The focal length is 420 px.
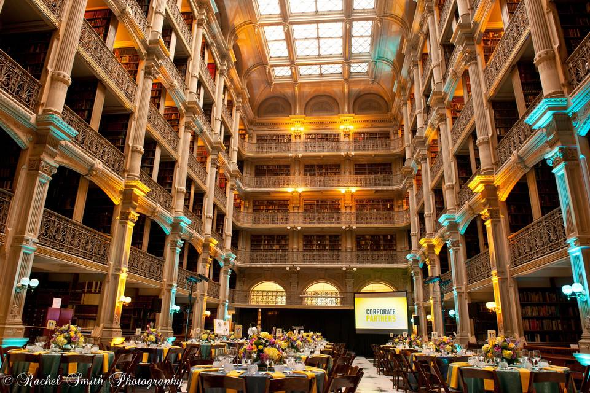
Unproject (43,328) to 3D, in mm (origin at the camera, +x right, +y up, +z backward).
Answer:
(-5186, -2723, -8586)

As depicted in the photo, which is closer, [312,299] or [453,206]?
[453,206]

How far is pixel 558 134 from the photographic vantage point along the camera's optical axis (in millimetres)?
6492

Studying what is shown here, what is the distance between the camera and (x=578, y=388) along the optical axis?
20.1ft

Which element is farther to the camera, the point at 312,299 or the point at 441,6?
the point at 312,299

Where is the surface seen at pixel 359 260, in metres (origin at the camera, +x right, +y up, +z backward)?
(3.30, -3.27, -21.36)

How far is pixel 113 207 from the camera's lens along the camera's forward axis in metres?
11.0

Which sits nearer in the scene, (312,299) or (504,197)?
(504,197)

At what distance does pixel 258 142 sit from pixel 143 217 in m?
12.7

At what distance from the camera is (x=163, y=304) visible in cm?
1225

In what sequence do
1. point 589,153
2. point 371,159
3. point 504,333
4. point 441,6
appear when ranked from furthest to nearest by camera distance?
point 371,159
point 441,6
point 504,333
point 589,153

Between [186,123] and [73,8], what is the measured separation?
6.39 metres

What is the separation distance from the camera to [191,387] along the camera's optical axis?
455cm

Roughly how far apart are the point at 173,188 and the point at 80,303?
446 cm

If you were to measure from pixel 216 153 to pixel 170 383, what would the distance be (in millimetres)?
14069

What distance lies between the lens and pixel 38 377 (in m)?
5.41

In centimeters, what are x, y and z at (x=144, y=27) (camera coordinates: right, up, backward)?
(-407, 455, -1120)

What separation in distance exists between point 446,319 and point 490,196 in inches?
292

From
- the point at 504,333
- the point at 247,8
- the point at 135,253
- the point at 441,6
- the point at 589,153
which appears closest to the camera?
the point at 589,153

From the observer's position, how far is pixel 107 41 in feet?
32.7

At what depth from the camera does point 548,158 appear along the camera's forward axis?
22.0 feet

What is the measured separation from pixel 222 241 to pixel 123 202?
9177mm

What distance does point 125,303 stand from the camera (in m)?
12.3
